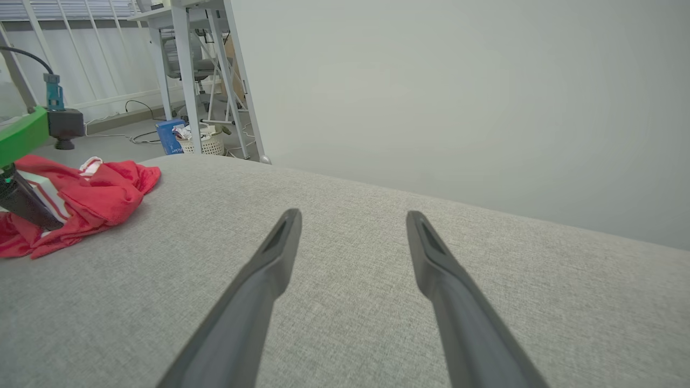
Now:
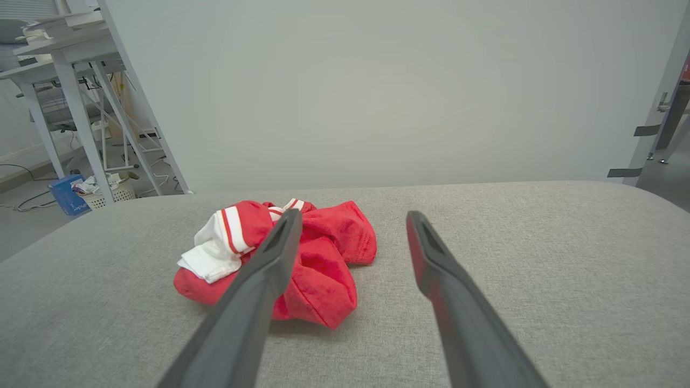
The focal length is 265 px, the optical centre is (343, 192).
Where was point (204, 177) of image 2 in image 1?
[281, 145]
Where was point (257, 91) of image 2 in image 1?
[362, 49]
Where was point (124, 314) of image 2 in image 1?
[83, 340]
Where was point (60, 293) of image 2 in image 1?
[52, 262]
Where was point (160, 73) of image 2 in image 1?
[257, 16]
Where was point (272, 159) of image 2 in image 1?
[359, 140]
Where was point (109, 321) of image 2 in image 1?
[62, 343]
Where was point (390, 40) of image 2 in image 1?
out of view
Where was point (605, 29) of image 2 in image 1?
out of view
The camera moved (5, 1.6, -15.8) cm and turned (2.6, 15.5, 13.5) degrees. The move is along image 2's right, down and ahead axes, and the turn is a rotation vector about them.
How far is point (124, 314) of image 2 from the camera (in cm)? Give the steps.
Same point in image 1: (83, 340)
Lens distortion: too large to triangulate
Depth ≈ 26.8 cm
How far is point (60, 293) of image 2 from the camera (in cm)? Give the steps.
Same point in image 1: (52, 262)
Lens distortion: too large to triangulate
Depth ≈ 30.8 cm
